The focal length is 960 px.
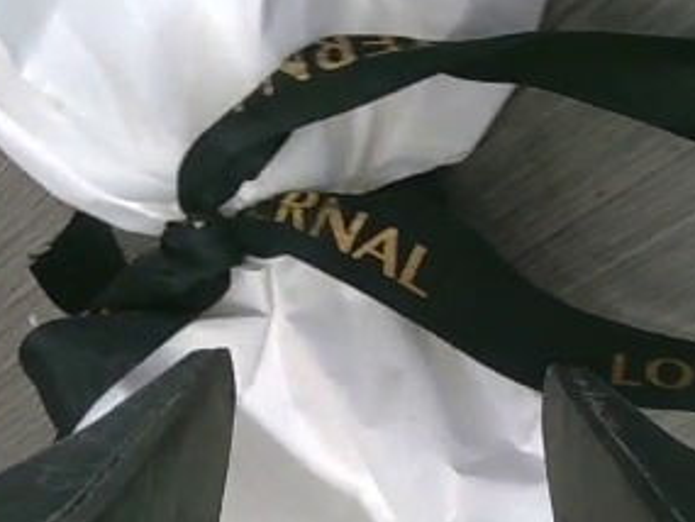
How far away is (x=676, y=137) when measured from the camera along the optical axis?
203mm

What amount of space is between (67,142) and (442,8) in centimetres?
7.8

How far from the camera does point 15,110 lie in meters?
0.187

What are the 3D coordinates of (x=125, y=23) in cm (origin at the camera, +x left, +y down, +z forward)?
(4.0, -4.3, 17.3)

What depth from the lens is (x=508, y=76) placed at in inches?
7.27

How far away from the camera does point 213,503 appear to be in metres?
0.141

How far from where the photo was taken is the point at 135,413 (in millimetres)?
117

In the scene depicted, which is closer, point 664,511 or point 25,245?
point 664,511

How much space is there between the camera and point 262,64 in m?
0.174

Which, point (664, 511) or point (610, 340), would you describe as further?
point (610, 340)

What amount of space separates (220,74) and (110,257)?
0.104 m

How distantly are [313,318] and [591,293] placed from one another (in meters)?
0.065

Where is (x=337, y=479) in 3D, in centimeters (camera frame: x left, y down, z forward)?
(0.2, 4.8, 20.9)

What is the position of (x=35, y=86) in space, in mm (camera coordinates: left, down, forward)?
(58, -32, 180)

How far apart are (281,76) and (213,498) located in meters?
0.075

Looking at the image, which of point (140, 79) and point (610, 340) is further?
point (610, 340)

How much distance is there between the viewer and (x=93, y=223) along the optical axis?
265 millimetres

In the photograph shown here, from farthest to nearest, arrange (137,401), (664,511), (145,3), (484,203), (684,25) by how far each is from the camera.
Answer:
(484,203), (684,25), (145,3), (137,401), (664,511)

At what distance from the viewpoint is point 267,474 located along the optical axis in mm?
213

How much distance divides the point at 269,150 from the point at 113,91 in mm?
31

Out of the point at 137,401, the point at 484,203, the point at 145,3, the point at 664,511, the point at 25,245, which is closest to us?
the point at 664,511

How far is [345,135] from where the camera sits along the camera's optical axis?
18.9 centimetres

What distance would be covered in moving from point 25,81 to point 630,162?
0.412ft
